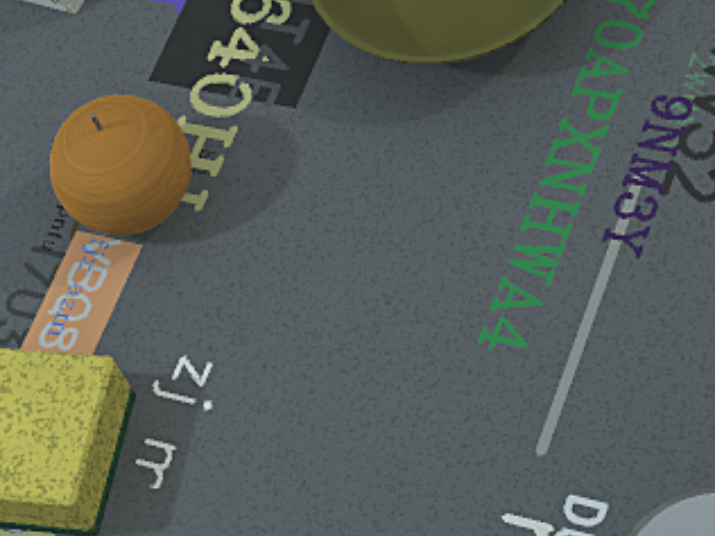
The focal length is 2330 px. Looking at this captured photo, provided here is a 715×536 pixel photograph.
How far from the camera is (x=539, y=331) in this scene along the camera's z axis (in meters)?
0.972

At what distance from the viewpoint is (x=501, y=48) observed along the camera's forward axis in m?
1.017

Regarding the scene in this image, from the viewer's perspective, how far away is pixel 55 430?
95.9cm

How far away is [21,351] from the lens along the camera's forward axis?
0.983m

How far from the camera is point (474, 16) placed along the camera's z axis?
105.8cm
